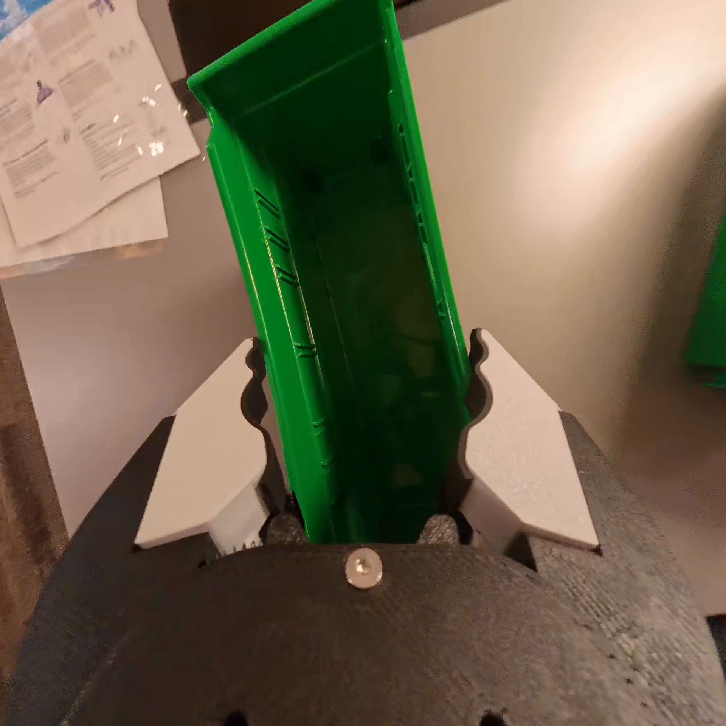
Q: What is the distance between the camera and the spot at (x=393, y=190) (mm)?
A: 217 millimeters.
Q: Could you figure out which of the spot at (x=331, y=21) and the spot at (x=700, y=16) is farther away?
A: The spot at (x=700, y=16).
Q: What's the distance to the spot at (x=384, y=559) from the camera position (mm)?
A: 52 millimeters.
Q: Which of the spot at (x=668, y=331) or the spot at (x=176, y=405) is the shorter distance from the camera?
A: The spot at (x=668, y=331).
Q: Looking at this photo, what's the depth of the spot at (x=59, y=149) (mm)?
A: 321 millimeters.
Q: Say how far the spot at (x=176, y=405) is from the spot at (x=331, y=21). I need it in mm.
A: 323 millimeters.
